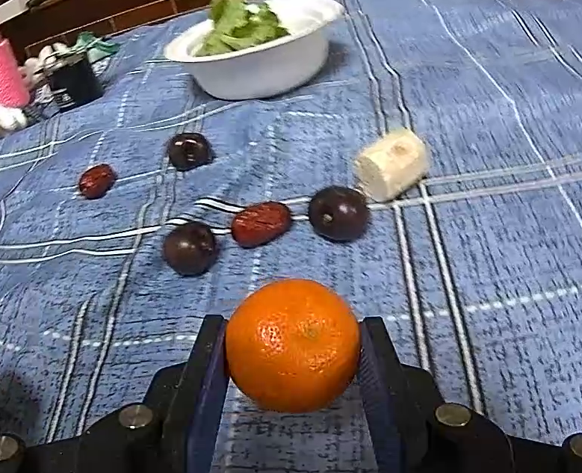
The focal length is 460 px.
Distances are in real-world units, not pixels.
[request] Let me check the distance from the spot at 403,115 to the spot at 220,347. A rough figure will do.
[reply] The direct distance between the spot at 403,115 and the spot at 220,347 works out to 216 millimetres.
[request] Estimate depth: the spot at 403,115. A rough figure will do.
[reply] From the lens, the spot at 403,115 is about 275 millimetres away.
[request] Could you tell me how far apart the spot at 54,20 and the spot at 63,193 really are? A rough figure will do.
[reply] The real-world distance between the spot at 54,20 and the spot at 63,193 is approximately 1150 millimetres.
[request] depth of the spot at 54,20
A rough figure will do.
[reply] In this image, the depth of the spot at 54,20 is roughly 1125 millimetres.
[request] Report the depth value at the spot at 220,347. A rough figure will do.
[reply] From the lens, the spot at 220,347 is about 104 millimetres away.
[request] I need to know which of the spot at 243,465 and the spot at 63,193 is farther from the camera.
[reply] Measured from the camera, the farther of the spot at 243,465 and the spot at 63,193 is the spot at 63,193.
